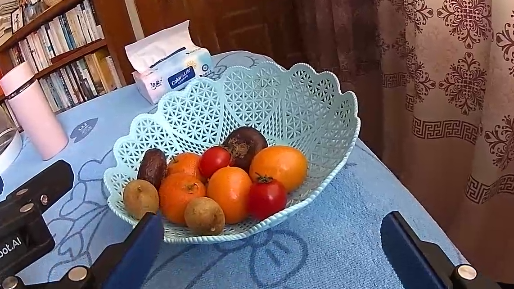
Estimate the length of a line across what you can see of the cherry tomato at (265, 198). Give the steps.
Real size: about 2.5 cm
Edges: (248, 198), (286, 198)
Apparent size = 286 - 248 = 38 px
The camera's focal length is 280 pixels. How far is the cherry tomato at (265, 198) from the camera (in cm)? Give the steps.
Distance from the camera = focal length * real size / apparent size = 280 * 2.5 / 38 = 18.4 cm
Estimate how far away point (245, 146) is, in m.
0.232
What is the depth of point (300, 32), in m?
1.234
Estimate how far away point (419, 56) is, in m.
0.512
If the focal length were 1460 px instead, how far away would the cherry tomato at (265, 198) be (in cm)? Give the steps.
Distance from the camera = focal length * real size / apparent size = 1460 * 2.5 / 38 = 96.1 cm
